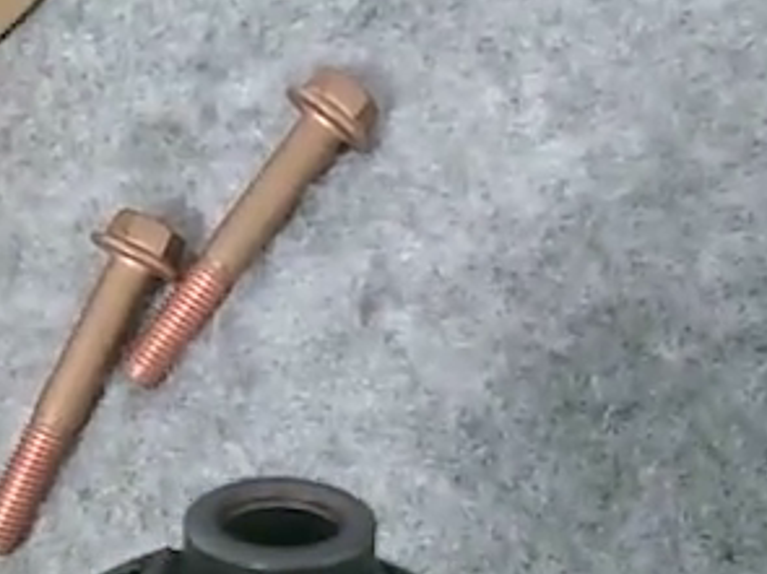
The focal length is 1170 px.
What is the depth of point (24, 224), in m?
0.27
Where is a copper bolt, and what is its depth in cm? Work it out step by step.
Position in the image: (336, 110)
Edges: (140, 335), (358, 84)
Apparent span = √((358 - 140)² + (335 - 84)²) = 332 px
Physical span ≈ 6.8 cm
Depth = focal length × physical span / apparent span = 1170 × 6.8 / 332 = 24.0 cm
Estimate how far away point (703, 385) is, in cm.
21.2
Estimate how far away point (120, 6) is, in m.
0.28
